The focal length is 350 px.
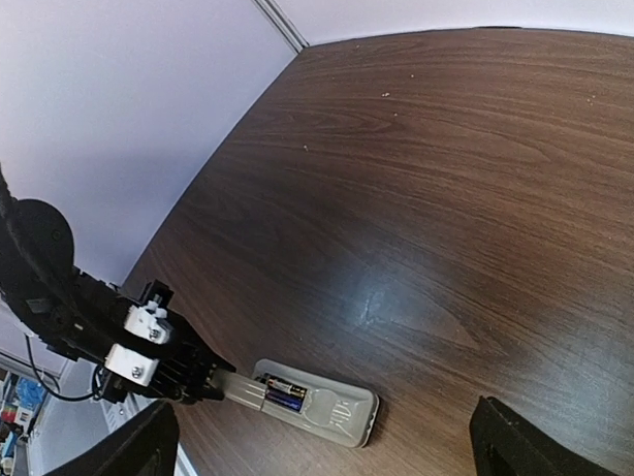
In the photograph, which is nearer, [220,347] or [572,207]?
[572,207]

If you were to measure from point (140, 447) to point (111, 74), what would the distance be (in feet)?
2.344

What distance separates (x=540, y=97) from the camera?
31.1cm

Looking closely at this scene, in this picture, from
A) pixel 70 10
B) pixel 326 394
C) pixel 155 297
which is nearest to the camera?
pixel 155 297

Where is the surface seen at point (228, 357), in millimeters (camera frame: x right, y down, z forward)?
(-100, 136, 374)

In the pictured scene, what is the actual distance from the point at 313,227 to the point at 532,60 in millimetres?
351

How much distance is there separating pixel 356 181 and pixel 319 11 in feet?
1.670

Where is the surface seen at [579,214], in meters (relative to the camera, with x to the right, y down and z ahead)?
(0.218, -0.020, 0.234)

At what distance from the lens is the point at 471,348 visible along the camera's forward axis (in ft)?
0.783

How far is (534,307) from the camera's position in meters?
0.225

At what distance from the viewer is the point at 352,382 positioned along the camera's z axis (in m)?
0.279

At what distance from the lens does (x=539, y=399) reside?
190 millimetres

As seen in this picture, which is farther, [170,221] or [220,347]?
[170,221]

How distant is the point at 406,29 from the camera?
0.560m

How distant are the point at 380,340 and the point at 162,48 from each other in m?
0.692

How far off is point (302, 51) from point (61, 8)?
54.9 centimetres

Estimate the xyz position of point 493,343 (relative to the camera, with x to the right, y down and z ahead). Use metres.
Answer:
(0.131, 0.078, 0.231)

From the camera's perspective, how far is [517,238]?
0.260m

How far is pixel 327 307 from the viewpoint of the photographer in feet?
1.101

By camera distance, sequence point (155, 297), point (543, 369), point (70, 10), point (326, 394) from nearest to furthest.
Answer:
point (543, 369) → point (155, 297) → point (326, 394) → point (70, 10)

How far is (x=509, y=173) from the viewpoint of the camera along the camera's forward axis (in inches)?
11.53

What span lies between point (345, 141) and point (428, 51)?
0.208m

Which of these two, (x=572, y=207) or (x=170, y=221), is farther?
(x=170, y=221)
